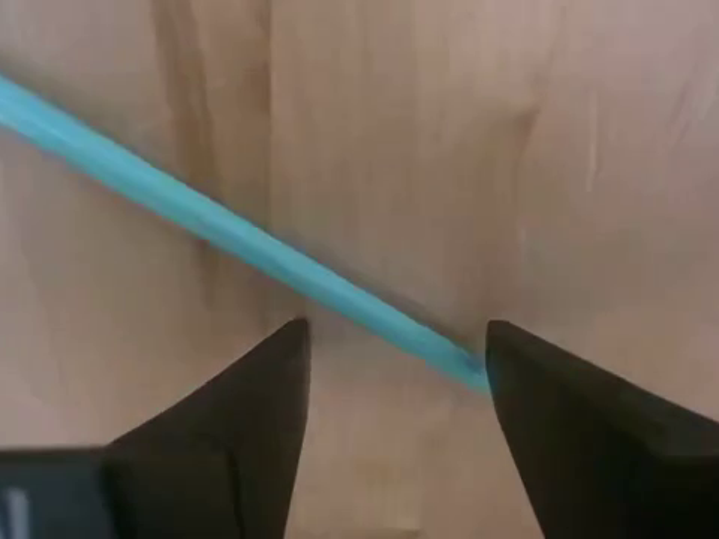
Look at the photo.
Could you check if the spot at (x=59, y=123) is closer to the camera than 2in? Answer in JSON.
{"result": false}

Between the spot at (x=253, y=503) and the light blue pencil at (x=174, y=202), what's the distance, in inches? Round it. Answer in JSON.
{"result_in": 2}

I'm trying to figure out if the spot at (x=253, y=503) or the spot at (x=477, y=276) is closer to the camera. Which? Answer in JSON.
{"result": "spot at (x=253, y=503)"}

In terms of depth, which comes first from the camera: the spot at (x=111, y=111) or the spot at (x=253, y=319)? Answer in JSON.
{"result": "spot at (x=111, y=111)"}

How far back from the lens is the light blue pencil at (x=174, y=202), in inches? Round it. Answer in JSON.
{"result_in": 3}

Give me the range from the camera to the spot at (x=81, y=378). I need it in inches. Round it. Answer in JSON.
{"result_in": 4}

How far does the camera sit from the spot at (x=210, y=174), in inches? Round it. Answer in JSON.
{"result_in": 3}

